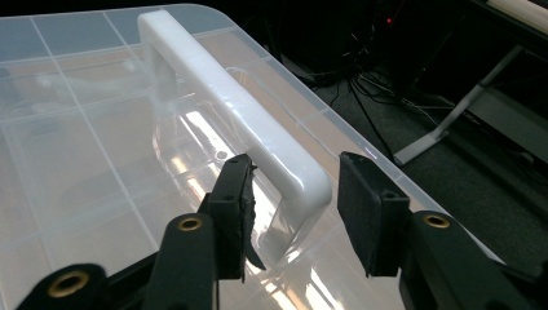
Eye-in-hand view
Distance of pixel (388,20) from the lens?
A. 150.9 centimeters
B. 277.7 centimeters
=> A.
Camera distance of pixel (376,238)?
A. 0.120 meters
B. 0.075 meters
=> B.
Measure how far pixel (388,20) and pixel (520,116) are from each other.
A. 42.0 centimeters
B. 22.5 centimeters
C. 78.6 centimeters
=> C.
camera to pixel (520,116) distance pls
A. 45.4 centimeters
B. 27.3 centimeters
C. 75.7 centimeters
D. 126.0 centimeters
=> D.
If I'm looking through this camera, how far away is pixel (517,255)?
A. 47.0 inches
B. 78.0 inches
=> A.
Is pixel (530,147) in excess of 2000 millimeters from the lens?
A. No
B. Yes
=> A.
